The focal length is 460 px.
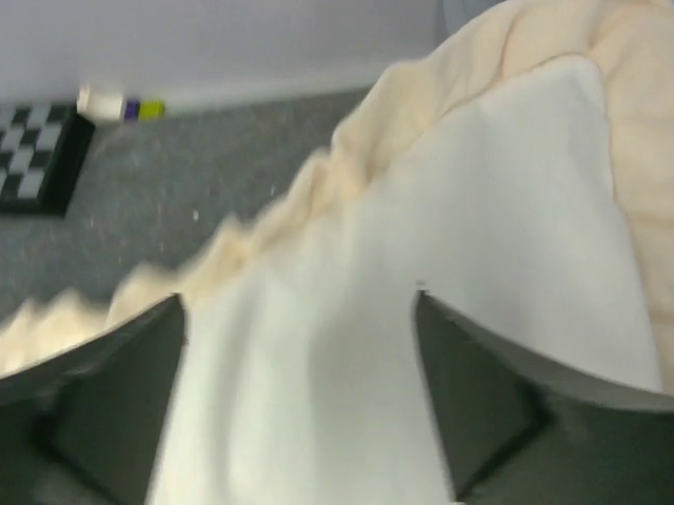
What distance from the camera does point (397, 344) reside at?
0.738 feet

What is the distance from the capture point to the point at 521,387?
0.260 feet

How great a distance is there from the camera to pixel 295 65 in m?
0.532

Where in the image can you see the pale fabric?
(492, 210)

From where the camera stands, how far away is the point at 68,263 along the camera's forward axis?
554 mm

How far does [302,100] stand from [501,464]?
1.673 feet

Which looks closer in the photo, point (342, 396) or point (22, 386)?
point (22, 386)

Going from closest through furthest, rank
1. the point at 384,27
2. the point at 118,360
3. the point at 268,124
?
1. the point at 118,360
2. the point at 384,27
3. the point at 268,124

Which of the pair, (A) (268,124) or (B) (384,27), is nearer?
(B) (384,27)

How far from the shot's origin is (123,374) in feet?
0.307

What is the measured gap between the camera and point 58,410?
0.225ft

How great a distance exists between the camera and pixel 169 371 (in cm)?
12.6

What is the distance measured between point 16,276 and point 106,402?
61.7 centimetres

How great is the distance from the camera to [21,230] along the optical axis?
596mm

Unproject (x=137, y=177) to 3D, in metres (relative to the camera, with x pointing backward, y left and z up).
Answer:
(-0.570, 0.258, 0.097)

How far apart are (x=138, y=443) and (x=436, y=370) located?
0.078 meters

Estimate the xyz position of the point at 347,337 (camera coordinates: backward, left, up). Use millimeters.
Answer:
(-231, -5, -43)

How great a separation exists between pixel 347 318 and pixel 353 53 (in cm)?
37.4
